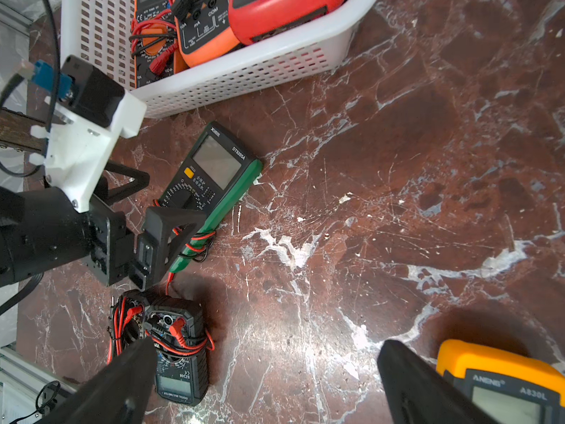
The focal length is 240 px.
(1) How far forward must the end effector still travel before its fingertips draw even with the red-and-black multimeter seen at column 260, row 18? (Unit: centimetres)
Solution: approx. 14.8 centimetres
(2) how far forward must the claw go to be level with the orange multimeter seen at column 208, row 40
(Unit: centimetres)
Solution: approx. 20.2 centimetres
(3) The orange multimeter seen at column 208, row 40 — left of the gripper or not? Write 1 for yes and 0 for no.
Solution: 1
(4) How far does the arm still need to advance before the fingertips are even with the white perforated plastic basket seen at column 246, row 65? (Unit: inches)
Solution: approx. 5.7 inches
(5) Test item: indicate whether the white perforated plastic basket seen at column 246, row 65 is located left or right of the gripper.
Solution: left
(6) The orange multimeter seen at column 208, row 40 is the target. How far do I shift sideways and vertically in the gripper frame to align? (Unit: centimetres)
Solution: 5.5 centimetres to the left and 12.3 centimetres up
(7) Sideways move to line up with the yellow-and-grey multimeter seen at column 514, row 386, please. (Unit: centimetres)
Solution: 17.1 centimetres to the right
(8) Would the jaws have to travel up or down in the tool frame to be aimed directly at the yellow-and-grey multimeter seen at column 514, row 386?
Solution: down
